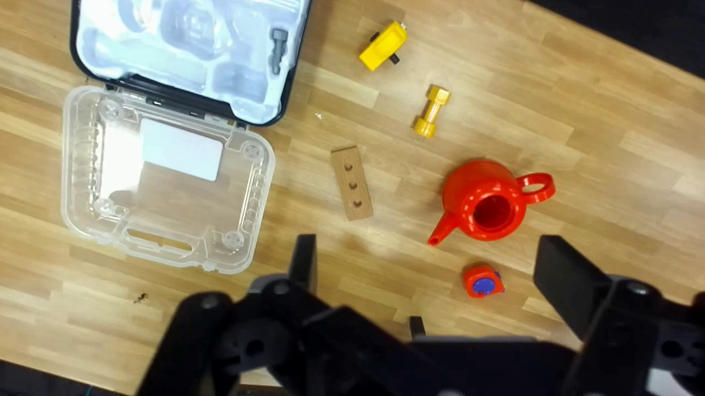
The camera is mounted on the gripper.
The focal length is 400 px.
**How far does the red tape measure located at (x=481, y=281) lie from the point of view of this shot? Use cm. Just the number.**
63.2

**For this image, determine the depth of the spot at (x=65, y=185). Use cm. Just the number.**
60.4

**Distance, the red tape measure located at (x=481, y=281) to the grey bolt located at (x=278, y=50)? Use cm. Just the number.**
44.9

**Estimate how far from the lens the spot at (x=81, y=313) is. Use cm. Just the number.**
74.5

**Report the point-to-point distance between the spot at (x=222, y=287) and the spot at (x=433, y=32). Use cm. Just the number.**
53.6

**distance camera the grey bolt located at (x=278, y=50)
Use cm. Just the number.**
50.8

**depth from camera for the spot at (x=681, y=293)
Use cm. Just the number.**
68.2

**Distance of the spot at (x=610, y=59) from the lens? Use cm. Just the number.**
54.5

